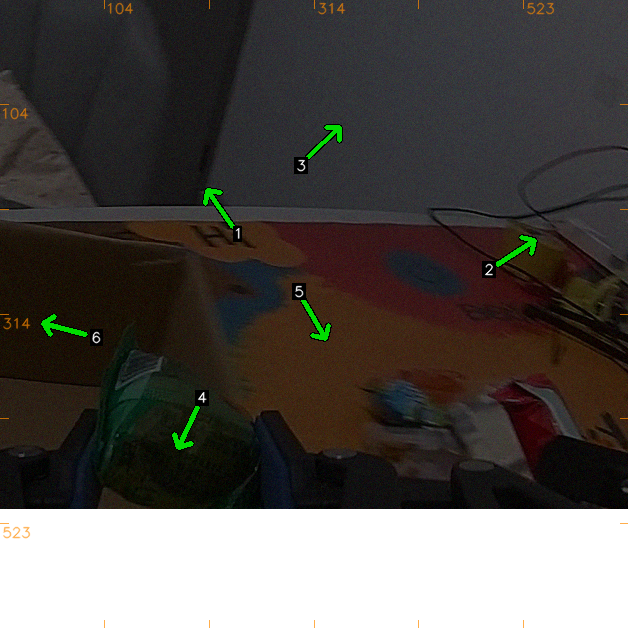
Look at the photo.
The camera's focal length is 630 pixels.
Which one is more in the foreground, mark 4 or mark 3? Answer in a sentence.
In the depth comparison of mark 4 and mark 3, the closer one is mark 4.
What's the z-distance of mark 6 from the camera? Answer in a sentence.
Along the camera's viewing axis, mark 6 is 0.314 m out.
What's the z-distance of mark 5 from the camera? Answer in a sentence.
Seen from the camera, mark 5 lies at a depth of 0.494 m.
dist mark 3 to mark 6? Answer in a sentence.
A string stretched from mark 3 to mark 6 would measure 1.472 m.
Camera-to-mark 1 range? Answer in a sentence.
Measured from the camera, mark 1 is 2.350 m away.
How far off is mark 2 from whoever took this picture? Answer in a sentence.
The distance between the lens and mark 2 is 0.744 m.
